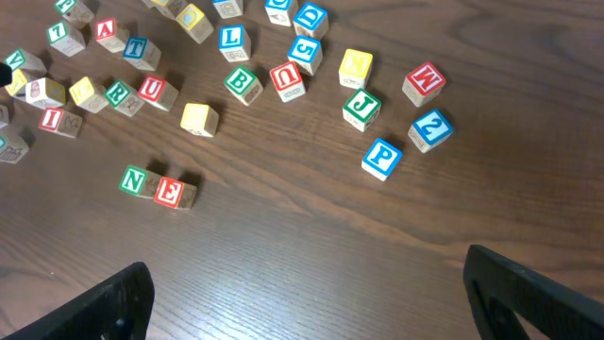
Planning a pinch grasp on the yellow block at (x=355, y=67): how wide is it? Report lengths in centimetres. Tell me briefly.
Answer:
Maybe 3.1 cm.
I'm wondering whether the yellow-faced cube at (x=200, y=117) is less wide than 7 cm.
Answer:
Yes
